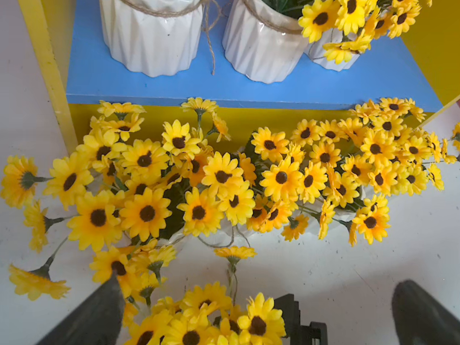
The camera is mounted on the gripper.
With x growing to the right, is centre_x minus the sunflower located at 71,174's x greater than zero?

yes

To tow the sunflower further from the centre of the photo, which side of it should the rope be tied to, left or right?

left

To hold on to the white pot located at 153,42 for as long as possible while panning, which way should the camera go, right or left?

left

